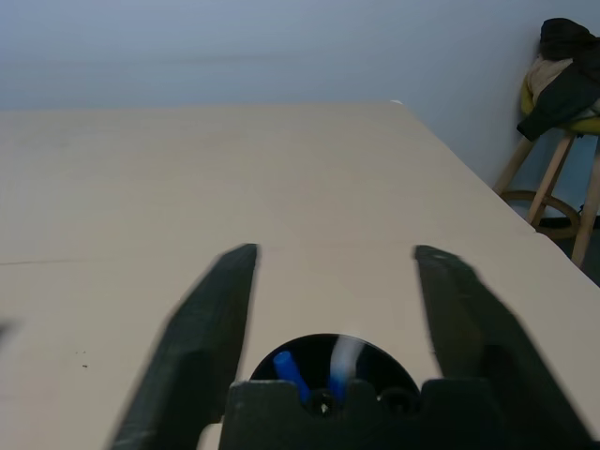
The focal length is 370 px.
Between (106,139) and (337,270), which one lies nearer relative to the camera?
(337,270)

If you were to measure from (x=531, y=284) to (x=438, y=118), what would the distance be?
1.137 meters

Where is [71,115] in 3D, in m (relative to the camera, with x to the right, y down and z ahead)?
(-0.547, -0.266, 0.886)

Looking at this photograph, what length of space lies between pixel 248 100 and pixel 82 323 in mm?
1076

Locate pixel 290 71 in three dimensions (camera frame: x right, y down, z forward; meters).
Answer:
(-0.021, -0.517, 1.239)

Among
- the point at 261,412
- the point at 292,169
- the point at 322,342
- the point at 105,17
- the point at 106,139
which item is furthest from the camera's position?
the point at 105,17

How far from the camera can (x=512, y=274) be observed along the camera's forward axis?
0.404 m

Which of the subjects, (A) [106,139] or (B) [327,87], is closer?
(A) [106,139]

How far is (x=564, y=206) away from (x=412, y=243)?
1434 mm

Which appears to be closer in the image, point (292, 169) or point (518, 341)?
point (518, 341)

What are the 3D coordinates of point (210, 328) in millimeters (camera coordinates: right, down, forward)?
(-18, 22, 79)

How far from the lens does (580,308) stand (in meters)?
0.361

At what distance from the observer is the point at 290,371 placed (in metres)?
0.178

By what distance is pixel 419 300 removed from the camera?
0.372m

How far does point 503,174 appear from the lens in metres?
1.492

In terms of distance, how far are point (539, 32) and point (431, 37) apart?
0.372 metres

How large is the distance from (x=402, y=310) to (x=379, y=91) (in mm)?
1114

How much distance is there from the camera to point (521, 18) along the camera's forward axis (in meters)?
1.204

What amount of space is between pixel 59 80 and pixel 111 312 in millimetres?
1168

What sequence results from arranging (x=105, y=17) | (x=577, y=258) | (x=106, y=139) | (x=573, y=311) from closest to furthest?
(x=573, y=311) → (x=106, y=139) → (x=105, y=17) → (x=577, y=258)

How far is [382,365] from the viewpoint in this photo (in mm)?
181

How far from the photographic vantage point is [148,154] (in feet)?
2.232

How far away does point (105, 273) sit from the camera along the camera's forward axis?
407 millimetres
